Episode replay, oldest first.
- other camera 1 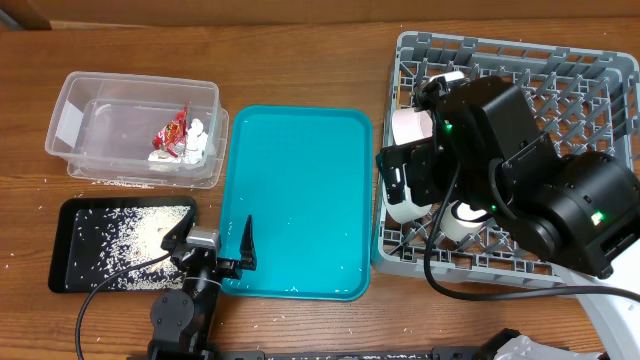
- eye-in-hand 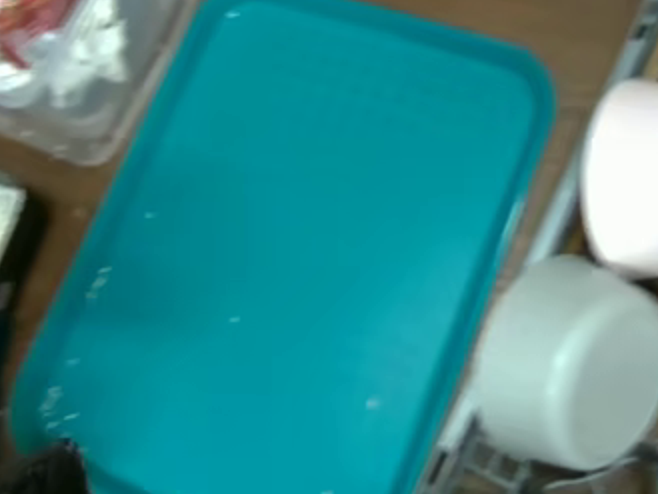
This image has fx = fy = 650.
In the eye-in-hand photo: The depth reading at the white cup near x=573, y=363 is 29.9 centimetres.
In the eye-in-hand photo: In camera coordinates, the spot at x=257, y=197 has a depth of 50.4 centimetres.
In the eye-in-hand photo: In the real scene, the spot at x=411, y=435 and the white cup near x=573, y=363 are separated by 16.4 centimetres, point to point.
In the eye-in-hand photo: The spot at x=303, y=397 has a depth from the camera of 45.9 centimetres.
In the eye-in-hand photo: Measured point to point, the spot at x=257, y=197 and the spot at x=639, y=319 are 29.3 centimetres apart.
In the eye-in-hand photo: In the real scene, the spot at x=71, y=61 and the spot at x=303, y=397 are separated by 28.4 centimetres, point to point.
